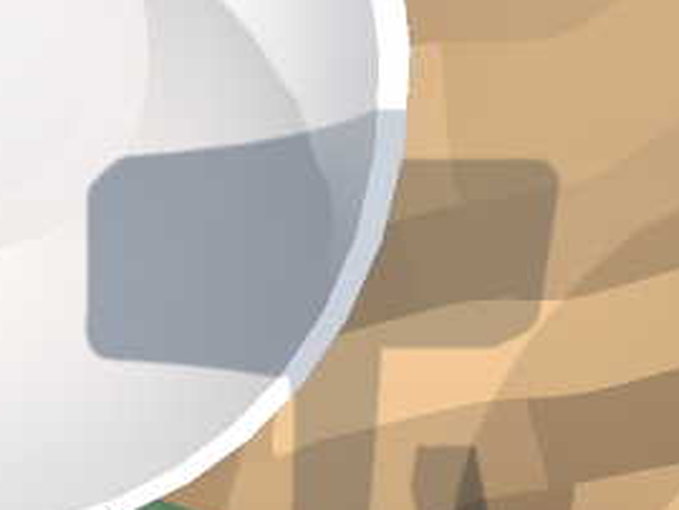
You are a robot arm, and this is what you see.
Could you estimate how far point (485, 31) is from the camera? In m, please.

Roughly 0.14 m from the viewpoint.

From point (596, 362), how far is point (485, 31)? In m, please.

About 0.06 m, straight-line.

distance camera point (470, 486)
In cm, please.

Roughly 18 cm.

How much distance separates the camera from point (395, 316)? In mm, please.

Maybe 162 mm.

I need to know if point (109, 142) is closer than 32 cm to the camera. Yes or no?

yes

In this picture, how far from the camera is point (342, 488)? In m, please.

Close to 0.18 m.

